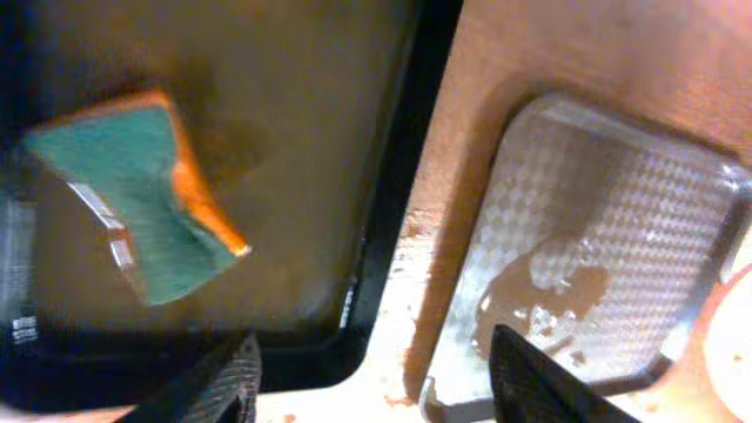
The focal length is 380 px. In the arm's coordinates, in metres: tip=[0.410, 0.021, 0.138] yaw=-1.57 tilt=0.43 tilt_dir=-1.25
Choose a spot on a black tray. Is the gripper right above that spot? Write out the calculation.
Black tray: pixel (294, 106)
Going straight down, the gripper lands at: (275, 193)
Error right in the image: about 0.014 m
Error up in the image: about 0.050 m
Image right, in the arm's axes = (cos(yaw), sin(yaw)) = (cos(-1.57), sin(-1.57)) = (0.001, -1.000)
Image up, in the arm's axes = (-sin(yaw), cos(yaw)) = (1.000, 0.001)
Move = error right * image right + error up * image up = 0.014 * (0.001, -1.000) + 0.050 * (1.000, 0.001) = (0.050, -0.014) m
New position = tip + move = (0.410, 0.021) + (0.050, -0.014) = (0.460, 0.007) m
Distance to move = sqrt(0.050^2 + (-0.014)^2) = 0.052 m
Lined up (within 0.02 m)? 0.052 >= 0.02, so no
